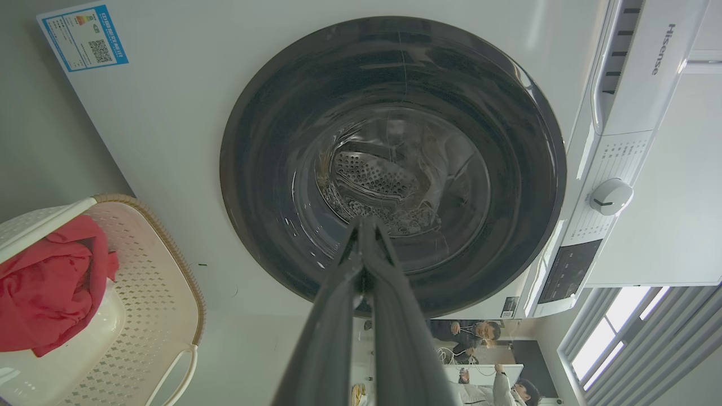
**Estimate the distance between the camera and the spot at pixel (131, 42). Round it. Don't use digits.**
Thirty-two centimetres.

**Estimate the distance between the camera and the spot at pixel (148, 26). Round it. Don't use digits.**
Thirty-one centimetres.

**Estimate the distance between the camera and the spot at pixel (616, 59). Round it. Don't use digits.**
Thirty-two centimetres.

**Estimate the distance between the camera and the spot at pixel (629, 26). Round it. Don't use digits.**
Thirty centimetres.

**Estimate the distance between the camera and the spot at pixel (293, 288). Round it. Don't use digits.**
Fifty centimetres.

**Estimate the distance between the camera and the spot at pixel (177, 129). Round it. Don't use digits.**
Thirty-eight centimetres.

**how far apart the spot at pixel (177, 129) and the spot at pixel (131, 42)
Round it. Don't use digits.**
Eleven centimetres.

